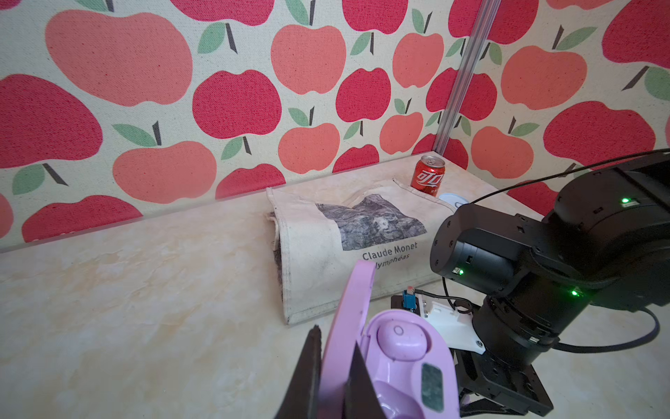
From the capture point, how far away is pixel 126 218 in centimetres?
51.6

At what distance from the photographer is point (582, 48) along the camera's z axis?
0.540 meters

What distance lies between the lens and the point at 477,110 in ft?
2.543

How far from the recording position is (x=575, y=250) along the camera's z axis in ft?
0.598

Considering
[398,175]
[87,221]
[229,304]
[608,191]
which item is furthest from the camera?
[398,175]

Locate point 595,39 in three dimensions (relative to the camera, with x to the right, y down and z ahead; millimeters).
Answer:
(590, -346, 521)

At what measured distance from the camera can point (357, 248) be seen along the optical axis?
38.2 centimetres

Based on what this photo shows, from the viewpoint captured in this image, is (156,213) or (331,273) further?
(156,213)

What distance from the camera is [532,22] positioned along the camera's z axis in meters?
0.609

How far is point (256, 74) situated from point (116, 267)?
0.433 metres

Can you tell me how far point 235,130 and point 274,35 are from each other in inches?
8.07

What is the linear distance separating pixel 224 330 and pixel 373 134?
2.055 ft

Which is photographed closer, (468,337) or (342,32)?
(468,337)

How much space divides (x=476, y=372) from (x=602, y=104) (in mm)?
678

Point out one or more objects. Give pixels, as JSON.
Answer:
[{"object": "lilac case", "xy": [398, 377]}]

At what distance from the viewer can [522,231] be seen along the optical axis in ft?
0.653

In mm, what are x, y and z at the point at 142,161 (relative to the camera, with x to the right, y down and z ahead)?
(-386, -83, 480)

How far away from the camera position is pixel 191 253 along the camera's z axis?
438mm
